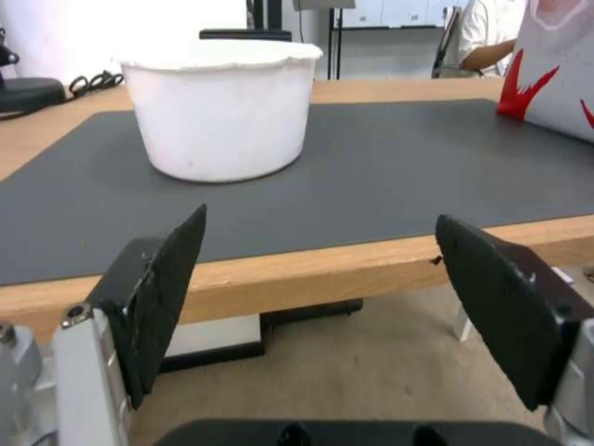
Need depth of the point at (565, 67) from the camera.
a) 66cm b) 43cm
b)
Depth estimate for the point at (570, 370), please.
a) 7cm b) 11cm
a)
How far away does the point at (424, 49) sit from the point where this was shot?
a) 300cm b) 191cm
a)
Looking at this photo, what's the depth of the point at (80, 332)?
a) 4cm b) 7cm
b)
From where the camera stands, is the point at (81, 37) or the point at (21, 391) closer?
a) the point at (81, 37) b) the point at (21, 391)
b)
